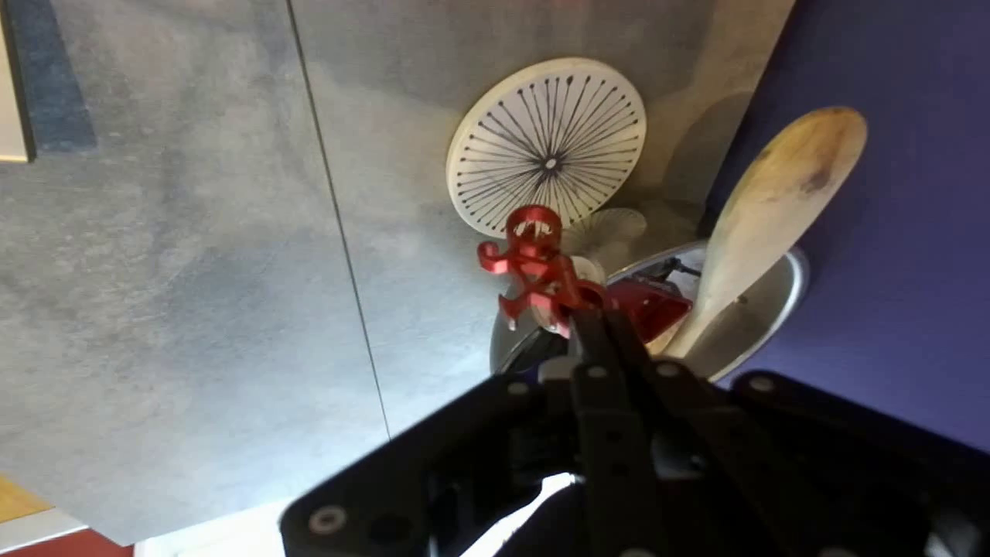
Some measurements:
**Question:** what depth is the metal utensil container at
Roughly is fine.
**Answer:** 38 cm

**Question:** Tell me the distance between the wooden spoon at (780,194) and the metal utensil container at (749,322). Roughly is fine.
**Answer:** 18 cm

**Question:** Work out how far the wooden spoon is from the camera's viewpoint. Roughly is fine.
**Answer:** 23 cm

